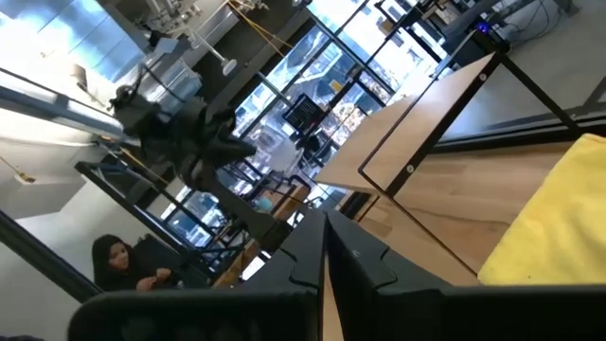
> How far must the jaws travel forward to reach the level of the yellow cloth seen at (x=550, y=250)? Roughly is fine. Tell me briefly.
Looks like 13 cm.
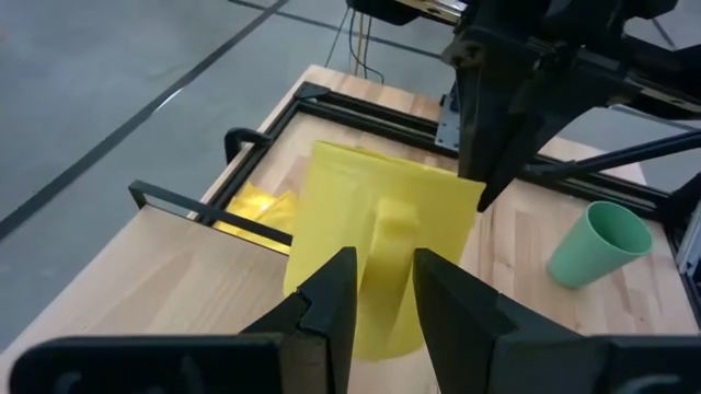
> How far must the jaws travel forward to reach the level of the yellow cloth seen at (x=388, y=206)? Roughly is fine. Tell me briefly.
Looks like 2 cm.
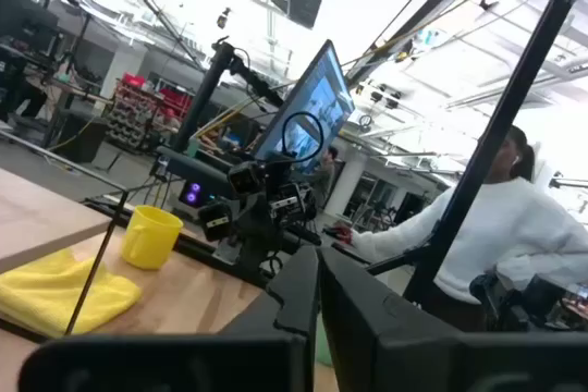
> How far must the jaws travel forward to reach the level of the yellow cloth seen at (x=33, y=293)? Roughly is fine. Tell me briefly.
Looks like 23 cm.
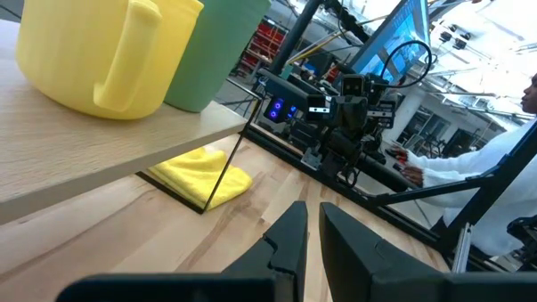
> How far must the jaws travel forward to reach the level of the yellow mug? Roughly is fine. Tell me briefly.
Looks like 7 cm.
